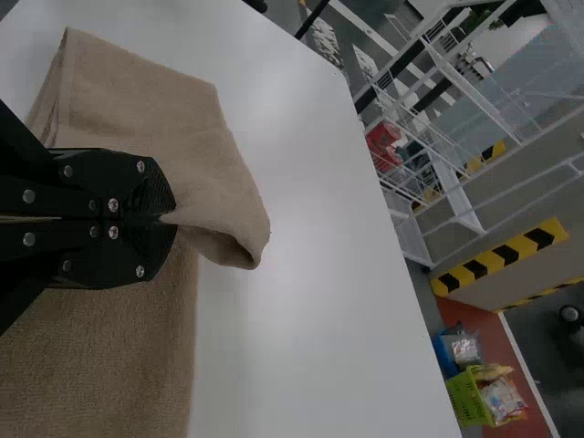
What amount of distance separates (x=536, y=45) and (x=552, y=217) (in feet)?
3.995

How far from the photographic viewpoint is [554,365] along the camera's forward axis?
288.6 cm

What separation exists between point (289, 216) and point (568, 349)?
13.054ft

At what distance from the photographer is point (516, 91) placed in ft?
6.677

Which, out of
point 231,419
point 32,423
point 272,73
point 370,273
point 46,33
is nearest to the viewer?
point 32,423

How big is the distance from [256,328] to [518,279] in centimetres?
237.2

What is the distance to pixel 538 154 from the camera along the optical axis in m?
2.023

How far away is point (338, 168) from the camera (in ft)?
2.124

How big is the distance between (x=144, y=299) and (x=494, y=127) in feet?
8.119

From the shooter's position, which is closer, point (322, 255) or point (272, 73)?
point (322, 255)

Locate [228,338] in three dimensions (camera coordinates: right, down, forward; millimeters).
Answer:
(-63, 114, 333)

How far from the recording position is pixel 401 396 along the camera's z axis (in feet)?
1.392

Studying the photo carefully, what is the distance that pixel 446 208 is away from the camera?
2326 mm

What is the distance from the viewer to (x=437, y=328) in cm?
209.8

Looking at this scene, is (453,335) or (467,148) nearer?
(453,335)

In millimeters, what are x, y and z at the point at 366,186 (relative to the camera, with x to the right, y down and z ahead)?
(131, -57, 672)

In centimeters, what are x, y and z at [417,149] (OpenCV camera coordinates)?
(92.9, -52.0, 274.9)

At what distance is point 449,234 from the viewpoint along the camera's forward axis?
231.1 cm

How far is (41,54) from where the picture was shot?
0.381m

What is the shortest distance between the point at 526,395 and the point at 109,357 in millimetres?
2872

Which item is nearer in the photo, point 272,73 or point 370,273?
point 370,273

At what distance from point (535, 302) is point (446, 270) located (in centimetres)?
184.3

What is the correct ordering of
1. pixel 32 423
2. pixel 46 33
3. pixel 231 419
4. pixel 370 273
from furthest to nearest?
pixel 370 273 > pixel 46 33 > pixel 231 419 > pixel 32 423
